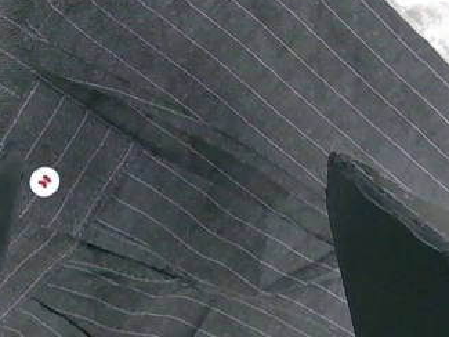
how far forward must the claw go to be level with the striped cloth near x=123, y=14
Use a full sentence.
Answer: Along the tool axis, the striped cloth near x=123, y=14 sits beyond the tool tip by 8.1 centimeters.
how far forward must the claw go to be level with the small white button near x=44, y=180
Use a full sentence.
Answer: Along the tool axis, the small white button near x=44, y=180 sits beyond the tool tip by 2.8 centimeters.
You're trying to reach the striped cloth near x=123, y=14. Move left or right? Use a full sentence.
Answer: The striped cloth near x=123, y=14 lies to the gripper's left.
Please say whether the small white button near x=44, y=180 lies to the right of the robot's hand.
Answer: no
